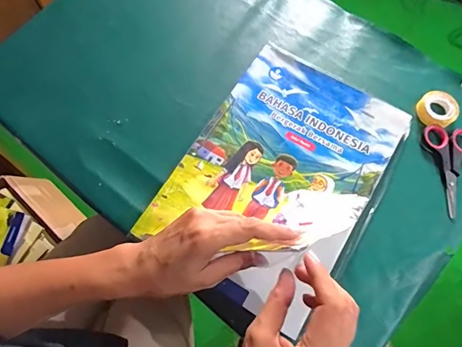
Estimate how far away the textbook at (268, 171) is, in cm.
43.7
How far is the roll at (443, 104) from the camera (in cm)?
47.2
